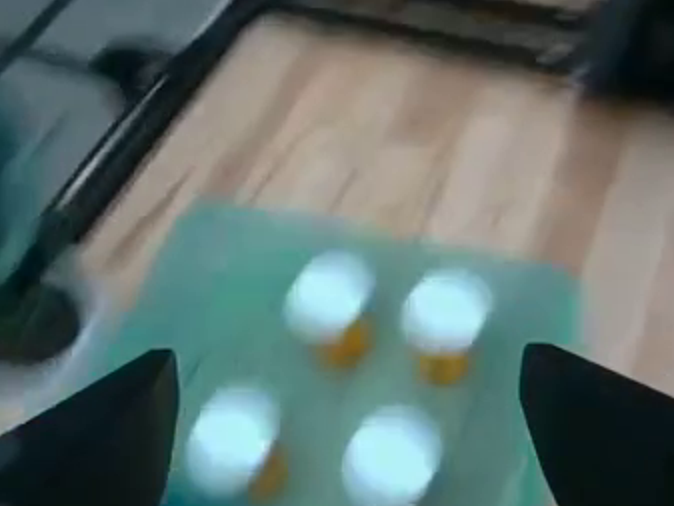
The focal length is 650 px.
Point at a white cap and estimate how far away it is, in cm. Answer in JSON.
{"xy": [393, 449], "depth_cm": 33.2}
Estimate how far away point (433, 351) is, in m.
0.364
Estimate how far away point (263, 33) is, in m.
0.632
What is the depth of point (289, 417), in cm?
42.2
